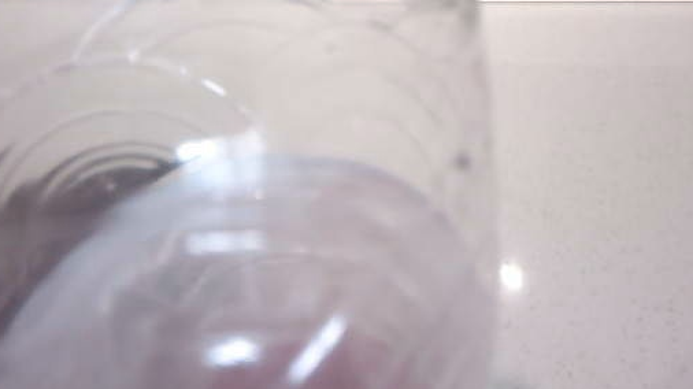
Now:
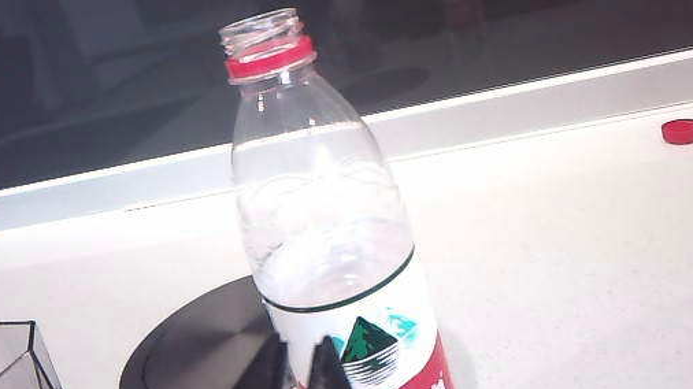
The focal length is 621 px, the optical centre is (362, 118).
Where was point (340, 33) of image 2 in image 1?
out of view
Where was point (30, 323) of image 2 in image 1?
out of view
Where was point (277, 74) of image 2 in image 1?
out of view
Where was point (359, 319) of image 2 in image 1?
out of view
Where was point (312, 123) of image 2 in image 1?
out of view
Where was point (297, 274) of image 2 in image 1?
out of view
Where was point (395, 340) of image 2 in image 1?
out of view
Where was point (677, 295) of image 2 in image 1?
out of view
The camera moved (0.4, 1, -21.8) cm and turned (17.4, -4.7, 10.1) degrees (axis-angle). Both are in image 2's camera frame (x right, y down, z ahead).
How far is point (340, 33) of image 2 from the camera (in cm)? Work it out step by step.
In image 1: out of view, so can't triangulate
Estimated depth ≈ 69.3 cm
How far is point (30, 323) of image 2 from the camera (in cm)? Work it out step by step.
In image 1: out of view, so can't triangulate
Estimated depth ≈ 32.9 cm
